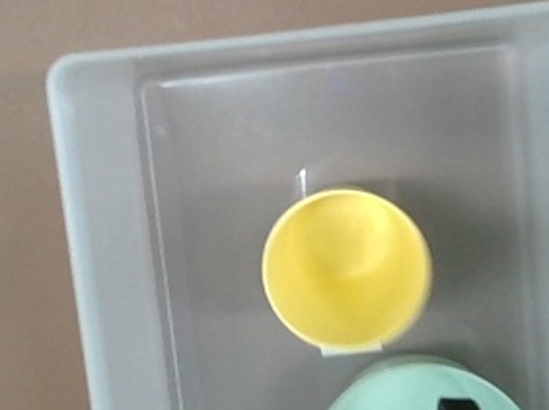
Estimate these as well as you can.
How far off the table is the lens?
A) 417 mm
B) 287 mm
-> A) 417 mm
